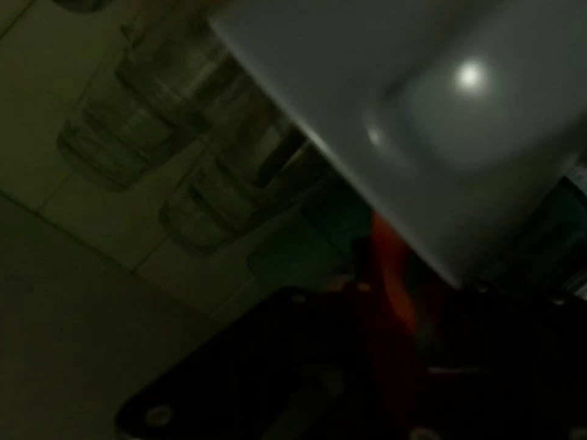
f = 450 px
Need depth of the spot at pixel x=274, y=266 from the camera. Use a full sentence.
Measured from the camera, the spot at pixel x=274, y=266 is 34.2 cm away.
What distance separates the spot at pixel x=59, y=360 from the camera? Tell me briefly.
The spot at pixel x=59, y=360 sits 24.0 cm from the camera.
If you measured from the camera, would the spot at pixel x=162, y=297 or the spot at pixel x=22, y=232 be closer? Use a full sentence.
Looking at the spot at pixel x=162, y=297 and the spot at pixel x=22, y=232, what sits nearer the lens is the spot at pixel x=22, y=232.
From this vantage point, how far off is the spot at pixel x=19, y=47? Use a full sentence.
In camera coordinates, the spot at pixel x=19, y=47 has a depth of 27.8 cm.
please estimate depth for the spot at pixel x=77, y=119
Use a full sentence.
The distance between the lens and the spot at pixel x=77, y=119 is 26.2 cm.
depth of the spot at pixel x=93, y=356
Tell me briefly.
The spot at pixel x=93, y=356 sits 26.2 cm from the camera.
